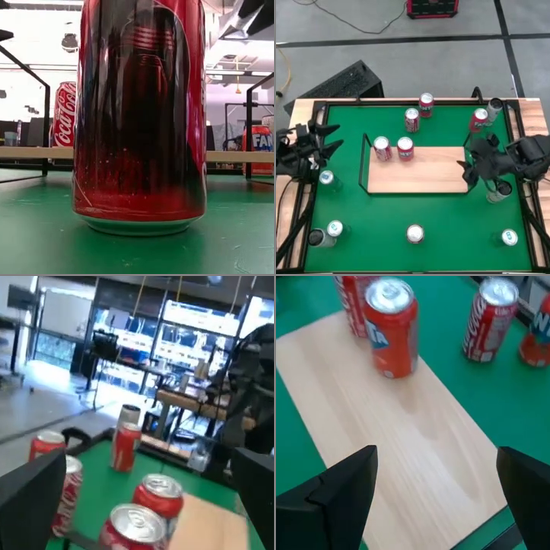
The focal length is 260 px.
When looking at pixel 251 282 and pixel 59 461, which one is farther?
pixel 251 282

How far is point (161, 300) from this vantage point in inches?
158.74

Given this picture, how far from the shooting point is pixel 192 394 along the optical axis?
2160 millimetres

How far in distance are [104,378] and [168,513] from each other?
441.2 cm

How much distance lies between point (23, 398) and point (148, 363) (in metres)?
1.926

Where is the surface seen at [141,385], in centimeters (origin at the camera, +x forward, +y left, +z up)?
(443.4, -6.9, 45.7)

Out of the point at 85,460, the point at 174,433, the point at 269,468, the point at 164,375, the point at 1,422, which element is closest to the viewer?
the point at 269,468

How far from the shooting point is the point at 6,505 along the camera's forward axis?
6.1 centimetres

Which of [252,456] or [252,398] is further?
[252,398]

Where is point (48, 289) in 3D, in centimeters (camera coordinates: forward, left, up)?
(446.0, 152.7, 213.0)

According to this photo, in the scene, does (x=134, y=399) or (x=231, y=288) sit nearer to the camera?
(x=231, y=288)

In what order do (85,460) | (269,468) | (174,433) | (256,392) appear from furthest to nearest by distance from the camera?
(174,433)
(85,460)
(256,392)
(269,468)

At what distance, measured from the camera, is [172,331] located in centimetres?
398.3

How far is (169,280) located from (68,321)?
1.764m

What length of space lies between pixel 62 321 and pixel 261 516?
482.9 centimetres

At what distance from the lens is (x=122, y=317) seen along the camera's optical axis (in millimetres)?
4066

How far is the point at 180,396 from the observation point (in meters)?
2.010

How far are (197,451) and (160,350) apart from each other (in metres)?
3.297

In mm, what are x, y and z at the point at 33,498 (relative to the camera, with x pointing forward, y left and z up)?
(75, 30, -25)

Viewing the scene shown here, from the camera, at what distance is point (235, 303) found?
3.872 m

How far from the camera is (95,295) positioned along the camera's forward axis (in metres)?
4.247

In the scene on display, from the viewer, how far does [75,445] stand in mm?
752

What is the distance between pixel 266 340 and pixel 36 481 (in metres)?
0.713
